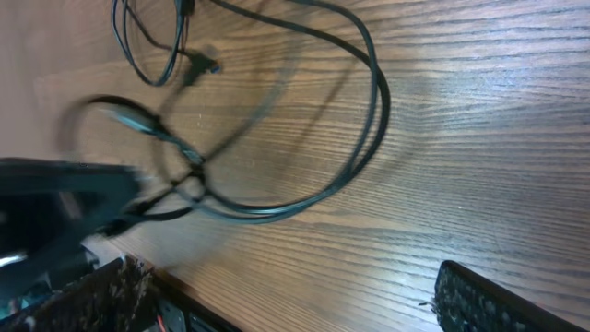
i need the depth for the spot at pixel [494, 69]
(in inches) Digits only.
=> 6.9
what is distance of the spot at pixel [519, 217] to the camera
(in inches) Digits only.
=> 7.2
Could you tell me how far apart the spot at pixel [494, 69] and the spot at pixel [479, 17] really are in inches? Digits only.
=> 1.3
